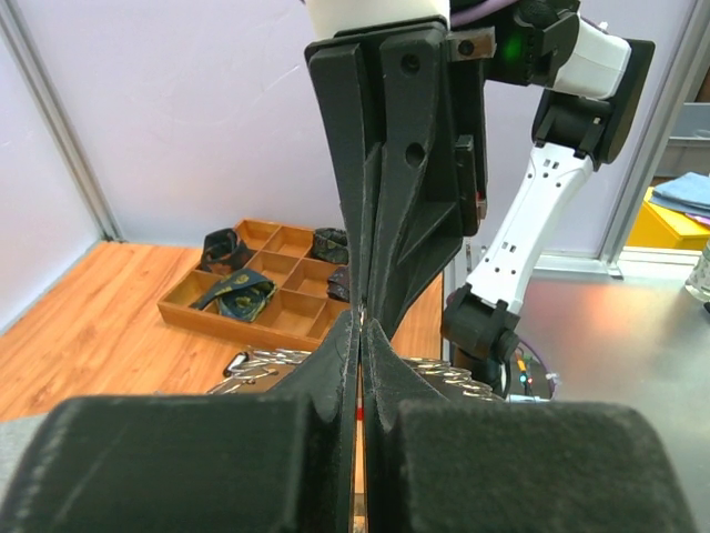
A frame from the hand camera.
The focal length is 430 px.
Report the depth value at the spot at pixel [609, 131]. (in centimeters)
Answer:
46cm, roughly.
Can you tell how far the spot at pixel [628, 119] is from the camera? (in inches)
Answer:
Approximately 18in.
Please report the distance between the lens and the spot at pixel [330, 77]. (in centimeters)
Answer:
Its depth is about 17cm.
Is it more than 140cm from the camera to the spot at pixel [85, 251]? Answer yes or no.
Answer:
no
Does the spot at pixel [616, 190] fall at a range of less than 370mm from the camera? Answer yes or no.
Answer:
no
